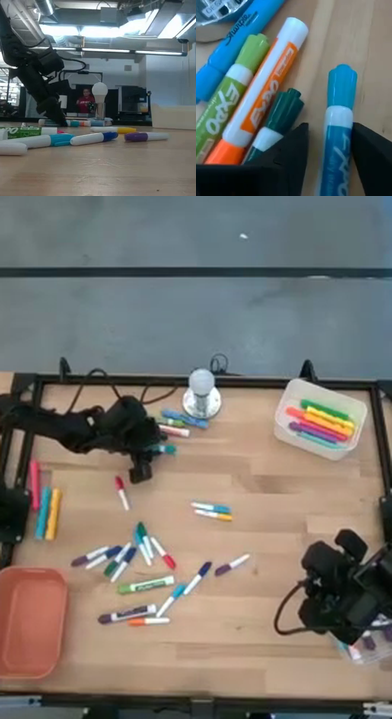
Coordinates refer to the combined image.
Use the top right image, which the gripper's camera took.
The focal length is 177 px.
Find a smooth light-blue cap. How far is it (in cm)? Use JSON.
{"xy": [342, 88], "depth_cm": 8.6}
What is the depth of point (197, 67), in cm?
11.1
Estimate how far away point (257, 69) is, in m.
0.100
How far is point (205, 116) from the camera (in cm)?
9.0
